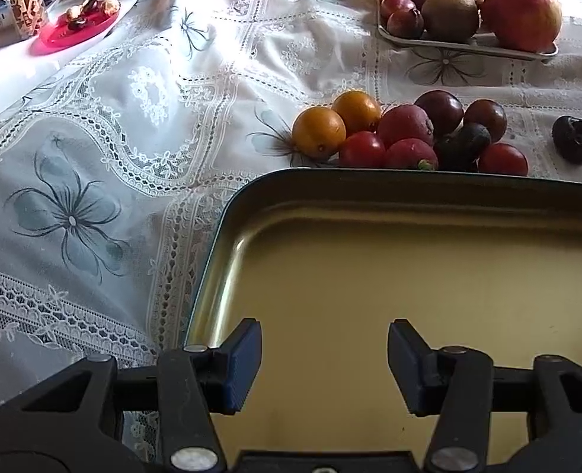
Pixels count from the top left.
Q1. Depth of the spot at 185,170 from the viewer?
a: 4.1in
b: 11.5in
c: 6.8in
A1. b: 11.5in

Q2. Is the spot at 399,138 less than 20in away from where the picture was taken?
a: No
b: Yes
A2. b: Yes

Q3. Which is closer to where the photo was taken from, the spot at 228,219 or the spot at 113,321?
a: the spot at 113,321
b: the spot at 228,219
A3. a: the spot at 113,321

